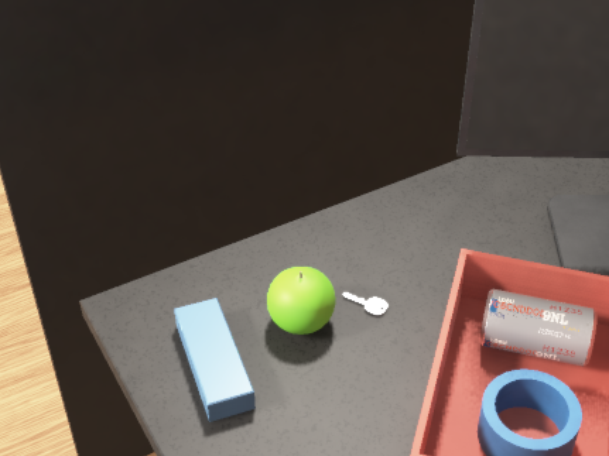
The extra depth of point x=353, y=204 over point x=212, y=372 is 0.252 m.
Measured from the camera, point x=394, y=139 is 1.734 m away.
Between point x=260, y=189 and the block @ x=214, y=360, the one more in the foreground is the block @ x=214, y=360.
